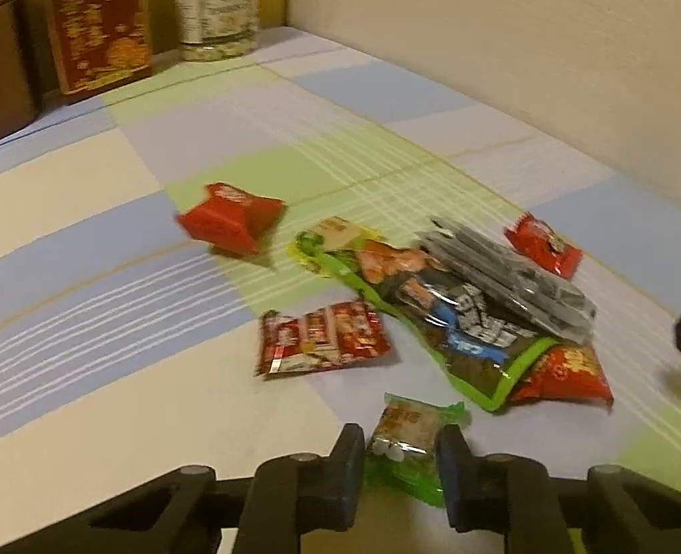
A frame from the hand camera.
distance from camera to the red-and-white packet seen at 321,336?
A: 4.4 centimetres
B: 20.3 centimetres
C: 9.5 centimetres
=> B
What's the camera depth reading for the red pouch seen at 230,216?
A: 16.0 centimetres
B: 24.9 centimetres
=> B
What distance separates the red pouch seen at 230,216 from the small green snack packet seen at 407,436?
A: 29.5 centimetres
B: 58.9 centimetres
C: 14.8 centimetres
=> C
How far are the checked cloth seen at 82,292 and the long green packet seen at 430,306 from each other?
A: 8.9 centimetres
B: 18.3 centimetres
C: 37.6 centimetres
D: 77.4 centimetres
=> B
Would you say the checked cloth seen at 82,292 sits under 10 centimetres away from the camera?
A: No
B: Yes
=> A
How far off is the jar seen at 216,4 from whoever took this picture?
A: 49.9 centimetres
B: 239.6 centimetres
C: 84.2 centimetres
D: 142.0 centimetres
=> A
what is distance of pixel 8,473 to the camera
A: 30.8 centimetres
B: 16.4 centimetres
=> B
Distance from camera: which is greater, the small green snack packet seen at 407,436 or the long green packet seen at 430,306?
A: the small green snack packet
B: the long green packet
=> B
